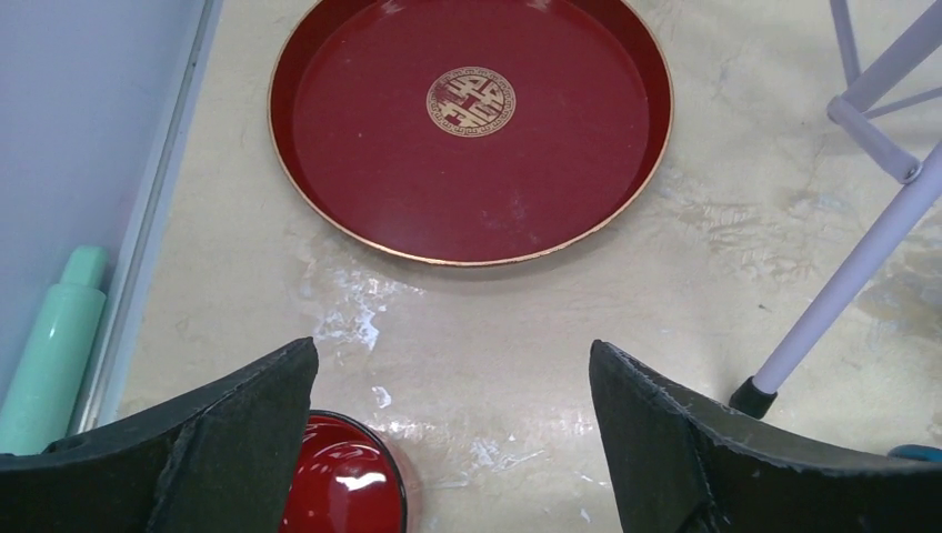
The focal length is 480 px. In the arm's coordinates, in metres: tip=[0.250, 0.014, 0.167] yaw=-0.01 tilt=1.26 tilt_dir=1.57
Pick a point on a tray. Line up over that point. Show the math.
Tray: at (333, 111)
Going straight down, the gripper lands at: (465, 415)
Error right in the image ≈ -0.106 m
Error up in the image ≈ 0.229 m
Image right, in the arm's axes = (cos(yaw), sin(yaw)) = (cos(-0.01), sin(-0.01)) = (1.000, -0.010)
Image up, in the arm's axes = (-sin(yaw), cos(yaw)) = (0.010, 1.000)
Move = error right × image right + error up × image up = -0.106 × (1.000, -0.010) + 0.229 × (0.010, 1.000) = (-0.104, 0.230) m
Goal = tip + move = (0.250, 0.014) + (-0.104, 0.230) = (0.146, 0.244) m
Distance to move = √((-0.104)² + 0.230²) = 0.252 m
Lined up before the move (within 0.02 m)? 0.252 ≥ 0.02, so no
